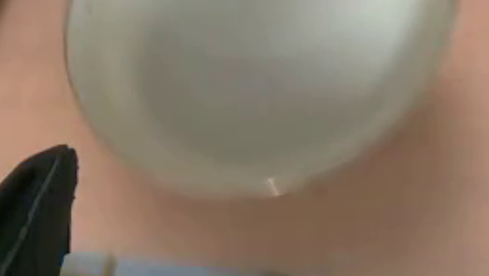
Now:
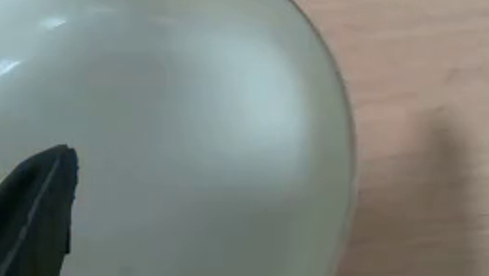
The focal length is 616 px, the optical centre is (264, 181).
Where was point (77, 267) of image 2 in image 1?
[228, 78]
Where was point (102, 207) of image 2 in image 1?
[251, 38]
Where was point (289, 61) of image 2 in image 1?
out of view
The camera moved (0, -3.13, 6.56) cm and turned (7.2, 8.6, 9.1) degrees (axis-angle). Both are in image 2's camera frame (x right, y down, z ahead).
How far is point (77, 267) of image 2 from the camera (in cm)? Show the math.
In image 1: (228, 78)
Lens distortion: small
Without the rotation = (228, 78) rotated by (-7.2, -8.6, -9.1) degrees = (125, 169)
Parallax in y = 169 - 267 = -98 px
Pixels from centre = 169 - 181 = -12 px
Depth = (focal length × move down - pixels from centre × move ahead) / parallax = (616 × (-3.13) - (-12) × 6.56) / (-98) = (-1928.08 - (-78.72)) / (-98) = -1849.36 / (-98) = 18.9 cm
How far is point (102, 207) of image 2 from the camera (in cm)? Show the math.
In image 1: (251, 38)
Lens distortion: small
Without the rotation = (251, 38) rotated by (-7.2, -8.6, -9.1) degrees = (143, 127)
Parallax in y = 127 - 207 = -80 px
Pixels from centre = 127 - 181 = -54 px
Depth = (focal length × move down - pixels from centre × move ahead) / parallax = (616 × (-3.13) - (-54) × 6.56) / (-80) = (-1928.08 - (-354.24)) / (-80) = -1573.84 / (-80) = 19.7 cm
